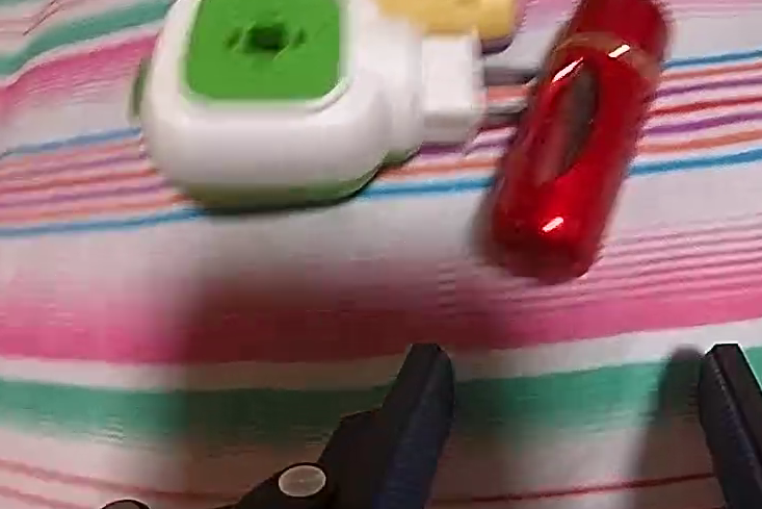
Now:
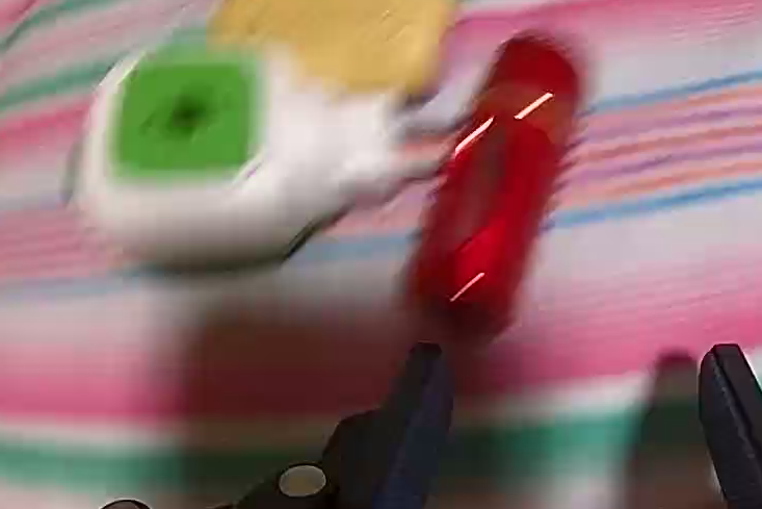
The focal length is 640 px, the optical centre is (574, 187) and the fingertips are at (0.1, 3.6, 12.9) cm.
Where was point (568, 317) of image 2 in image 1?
[643, 264]
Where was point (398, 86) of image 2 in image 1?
[476, 33]
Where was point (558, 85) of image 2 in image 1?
[638, 39]
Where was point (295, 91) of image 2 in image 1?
[380, 24]
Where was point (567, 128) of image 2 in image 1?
[652, 77]
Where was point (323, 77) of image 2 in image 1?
[404, 16]
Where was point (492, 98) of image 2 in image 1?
[576, 44]
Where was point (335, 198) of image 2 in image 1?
[410, 137]
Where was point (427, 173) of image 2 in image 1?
[503, 119]
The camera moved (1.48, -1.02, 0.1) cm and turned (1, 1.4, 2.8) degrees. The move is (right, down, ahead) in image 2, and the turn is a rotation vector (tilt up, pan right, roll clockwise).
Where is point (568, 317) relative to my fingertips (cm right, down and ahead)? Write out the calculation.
Match in image 1: (643, 264)
Lens distortion: small
With the camera's turn undone = (643, 264) rotated by (-1, -1.4, -2.8) degrees = (631, 272)
Shift in x = 631 − 568 = 63 px
Pixels from centre = 631 − 574 = 57 px
Depth = (focal length × move right − pixels from centre × move ahead) ÷ shift = (640 × 1.48 − 57 × 0.1) ÷ 63 = (947.2 − 5.7) ÷ 63 = 941.5 ÷ 63 = 14.9 cm
Right of the camera = (x − centre x) × depth ÷ focal length = (568 − 574) × 14.9 ÷ 640 = -0.1 cm
Down from the camera = (y − centre y) × depth ÷ focal length = (317 − 187) × 14.9 ÷ 640 = 3.0 cm
Offset = (right, down, depth) − fingertips = (-0.1, 3.0, 14.9) − (0.1, 3.6, 12.9) = (-0.2, -0.6, 2.0) cm
Would closing now pinch that exact spot? no
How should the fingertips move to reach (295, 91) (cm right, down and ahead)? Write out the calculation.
Match in image 1: (380, 24)
Lens distortion: too large to triangulate
Depth ≈ 13.5 cm
Right of the camera ≈ -6.4 cm
Down from the camera ≈ -2.2 cm
Offset = (right, down, depth) − fingertips = (-6.4, -2.2, 13.5) − (0.1, 3.6, 12.9) = (-6.5, -5.8, 0.6) cm
Would closing now pinch that exact spot? no
